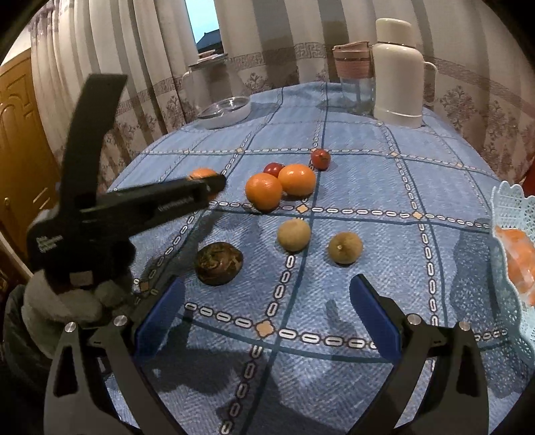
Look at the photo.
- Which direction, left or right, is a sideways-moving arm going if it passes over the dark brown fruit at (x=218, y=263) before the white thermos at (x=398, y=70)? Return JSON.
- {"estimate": "right"}
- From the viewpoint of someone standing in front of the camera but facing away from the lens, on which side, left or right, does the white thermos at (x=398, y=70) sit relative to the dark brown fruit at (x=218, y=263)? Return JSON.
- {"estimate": "right"}
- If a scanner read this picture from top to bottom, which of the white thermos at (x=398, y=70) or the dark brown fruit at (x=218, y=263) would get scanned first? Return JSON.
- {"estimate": "the white thermos"}
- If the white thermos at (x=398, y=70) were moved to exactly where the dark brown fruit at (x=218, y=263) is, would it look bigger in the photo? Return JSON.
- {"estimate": "yes"}
